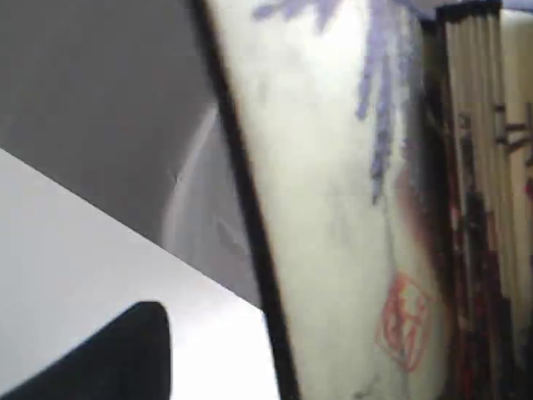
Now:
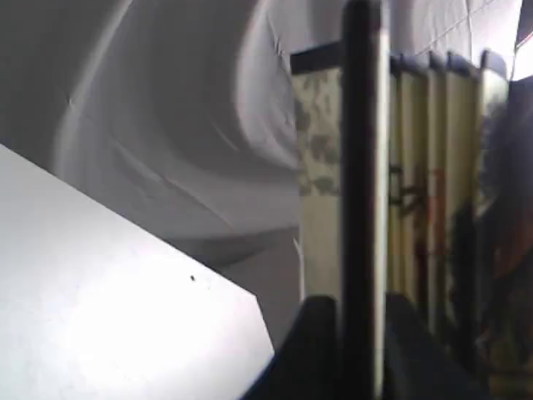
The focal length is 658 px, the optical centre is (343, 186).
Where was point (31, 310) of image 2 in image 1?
hidden
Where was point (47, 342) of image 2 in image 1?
out of view
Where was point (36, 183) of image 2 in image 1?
[139, 251]
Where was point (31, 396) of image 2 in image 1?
out of view
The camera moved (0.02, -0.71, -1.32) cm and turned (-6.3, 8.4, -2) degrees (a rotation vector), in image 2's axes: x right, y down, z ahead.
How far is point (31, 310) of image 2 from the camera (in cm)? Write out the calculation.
In image 1: hidden, so can't triangulate
Estimated depth ≈ 32.7 cm
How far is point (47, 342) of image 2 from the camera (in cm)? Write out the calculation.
In image 1: out of view, so can't triangulate
Estimated depth ≈ 32.7 cm
